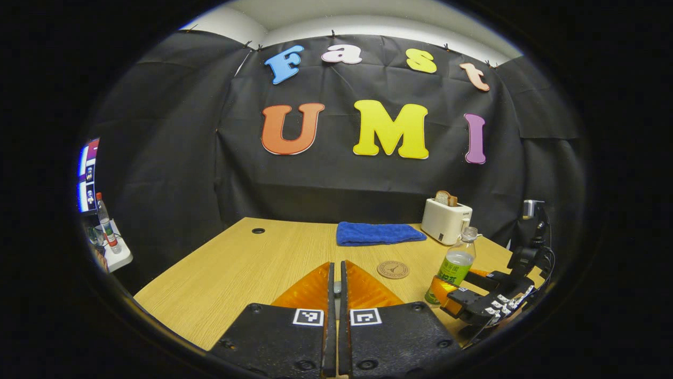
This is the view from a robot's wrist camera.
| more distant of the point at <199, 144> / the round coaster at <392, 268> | The point at <199, 144>. |
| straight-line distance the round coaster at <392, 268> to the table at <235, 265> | 416mm. |
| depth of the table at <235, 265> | 350mm. |
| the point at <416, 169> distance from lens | 663mm. |
